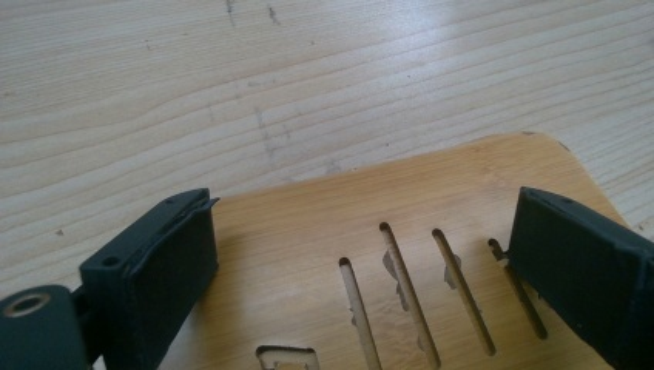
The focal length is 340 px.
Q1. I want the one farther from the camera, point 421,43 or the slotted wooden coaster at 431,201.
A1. Point 421,43 sits farther back.

